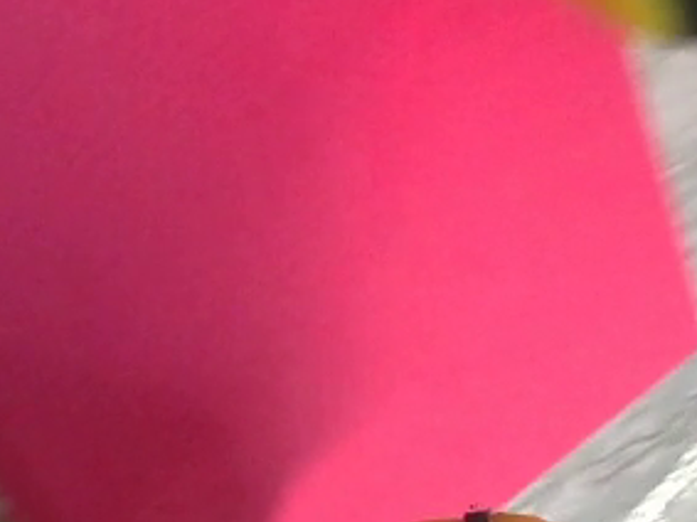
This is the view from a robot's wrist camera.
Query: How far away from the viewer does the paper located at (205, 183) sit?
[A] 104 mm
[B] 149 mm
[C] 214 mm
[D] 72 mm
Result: A
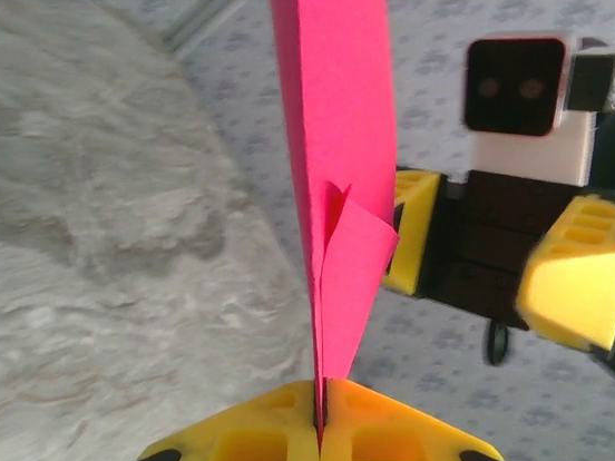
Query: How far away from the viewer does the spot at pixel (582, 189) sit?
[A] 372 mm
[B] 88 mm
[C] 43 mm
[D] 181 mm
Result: D
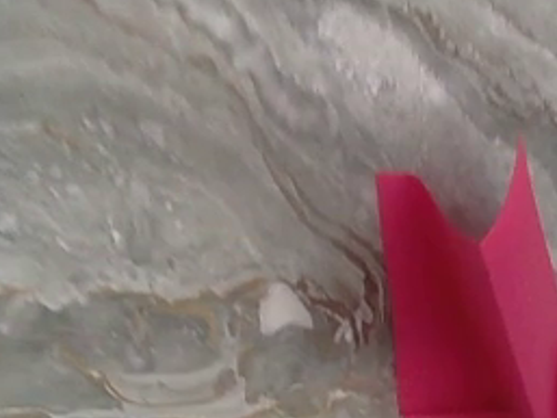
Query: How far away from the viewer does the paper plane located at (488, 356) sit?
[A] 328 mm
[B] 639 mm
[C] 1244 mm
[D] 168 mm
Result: A
